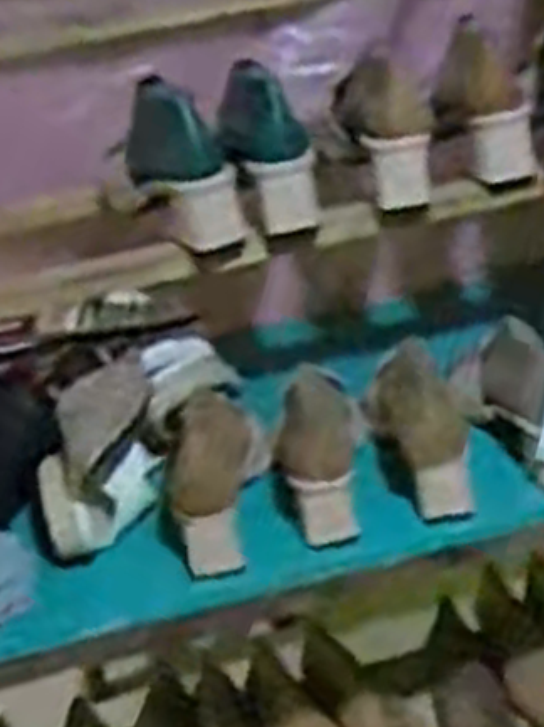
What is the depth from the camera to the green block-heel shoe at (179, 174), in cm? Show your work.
Edges: (139, 78), (237, 247)
Actual size parallel to the image plane ≈ 16.3 cm
Size in pixels = sqrt((237 - 139)^2 + (247 - 78)^2) = 195 px
Focal length ≈ 1340 px
Distance = focal length * actual size / size in pixels = 1340 * 16.3 / 195 = 112.0 cm
